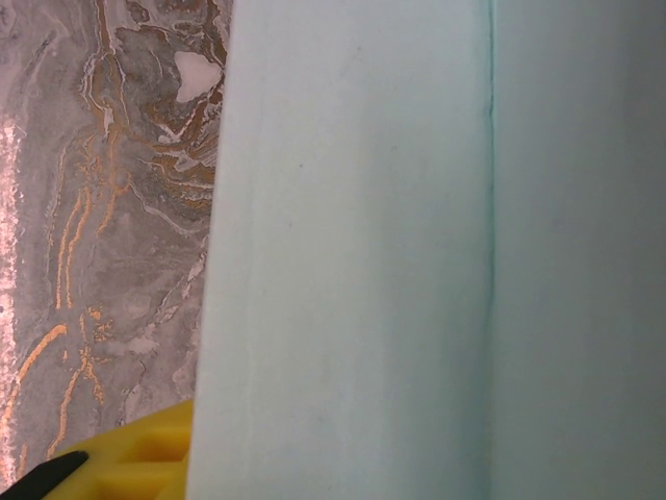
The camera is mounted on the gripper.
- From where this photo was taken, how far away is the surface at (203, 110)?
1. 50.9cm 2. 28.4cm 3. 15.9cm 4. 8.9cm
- 3
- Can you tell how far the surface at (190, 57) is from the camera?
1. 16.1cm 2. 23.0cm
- 1
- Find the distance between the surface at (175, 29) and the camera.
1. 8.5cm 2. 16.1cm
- 2
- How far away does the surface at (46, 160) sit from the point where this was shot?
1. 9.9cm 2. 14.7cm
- 2
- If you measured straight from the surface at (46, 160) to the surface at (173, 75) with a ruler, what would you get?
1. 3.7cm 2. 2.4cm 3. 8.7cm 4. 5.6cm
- 4
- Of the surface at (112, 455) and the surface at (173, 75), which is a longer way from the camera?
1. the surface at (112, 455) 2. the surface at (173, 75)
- 2
